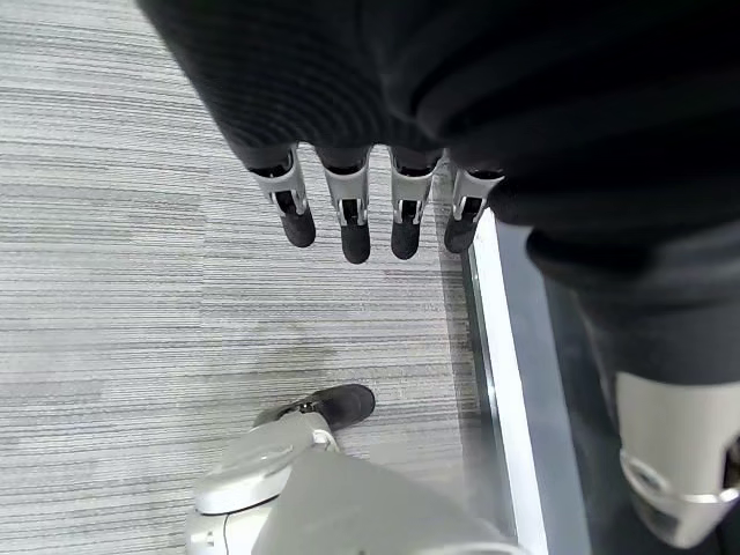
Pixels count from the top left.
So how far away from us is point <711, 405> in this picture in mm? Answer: 66
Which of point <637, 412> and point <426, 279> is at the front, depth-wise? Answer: point <637, 412>
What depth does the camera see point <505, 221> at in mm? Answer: 77
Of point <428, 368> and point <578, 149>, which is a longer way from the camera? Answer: point <428, 368>
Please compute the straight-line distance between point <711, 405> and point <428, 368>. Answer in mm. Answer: 502
